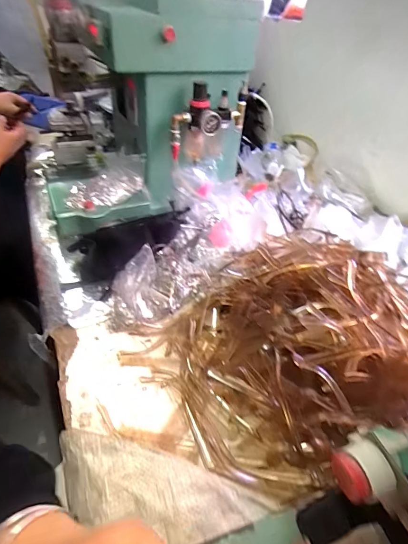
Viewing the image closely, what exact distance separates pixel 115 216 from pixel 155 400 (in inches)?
15.78

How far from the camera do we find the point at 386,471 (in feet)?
0.526

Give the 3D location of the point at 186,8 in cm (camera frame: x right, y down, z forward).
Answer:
(-2.8, -43.3, 54.7)

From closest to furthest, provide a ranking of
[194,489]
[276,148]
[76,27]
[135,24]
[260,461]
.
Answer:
[194,489], [260,461], [135,24], [76,27], [276,148]

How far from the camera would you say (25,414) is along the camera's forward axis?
1.154 m

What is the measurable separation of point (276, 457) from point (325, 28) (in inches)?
50.42

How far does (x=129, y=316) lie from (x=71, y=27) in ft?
1.732

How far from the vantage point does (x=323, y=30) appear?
1.118 metres

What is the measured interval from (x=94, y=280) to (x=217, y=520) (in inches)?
16.53

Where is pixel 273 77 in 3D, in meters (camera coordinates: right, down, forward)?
(0.258, -0.720, 1.248)

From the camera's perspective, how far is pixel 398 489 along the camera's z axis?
0.156 meters

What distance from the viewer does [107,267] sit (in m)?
0.626

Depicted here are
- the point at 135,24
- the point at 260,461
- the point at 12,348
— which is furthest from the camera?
the point at 12,348

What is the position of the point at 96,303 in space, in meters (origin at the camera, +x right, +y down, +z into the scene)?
(-0.183, 0.053, 0.584)

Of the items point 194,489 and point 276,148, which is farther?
point 276,148

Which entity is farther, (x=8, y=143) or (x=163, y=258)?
(x=8, y=143)

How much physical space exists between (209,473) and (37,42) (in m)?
1.269

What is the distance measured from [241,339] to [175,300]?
155mm

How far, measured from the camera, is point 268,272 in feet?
1.733

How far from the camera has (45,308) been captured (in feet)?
1.935

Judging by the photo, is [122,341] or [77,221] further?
[77,221]

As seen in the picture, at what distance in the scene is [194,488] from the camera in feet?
1.267

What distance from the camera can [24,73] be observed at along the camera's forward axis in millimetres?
1249
